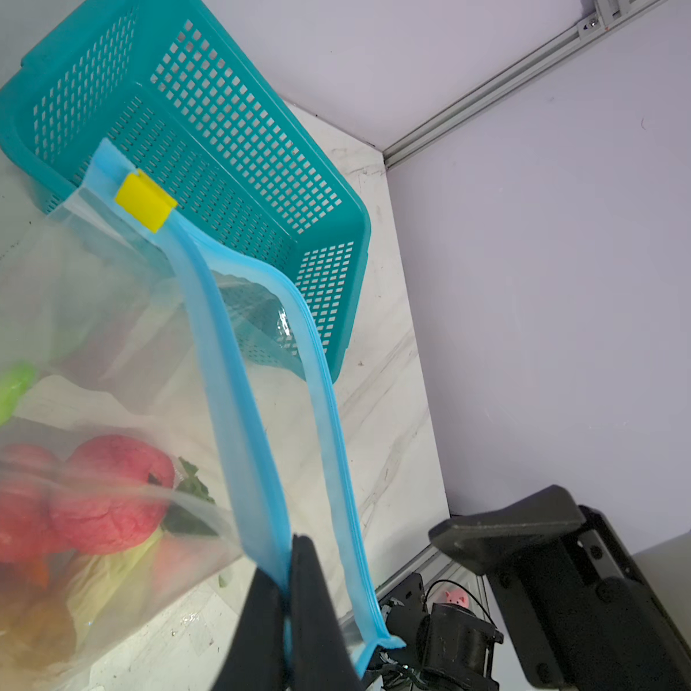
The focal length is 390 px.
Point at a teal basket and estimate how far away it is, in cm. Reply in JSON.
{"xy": [140, 75], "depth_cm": 42.8}
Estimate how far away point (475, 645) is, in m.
0.45
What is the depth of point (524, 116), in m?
0.67
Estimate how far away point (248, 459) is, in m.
0.09
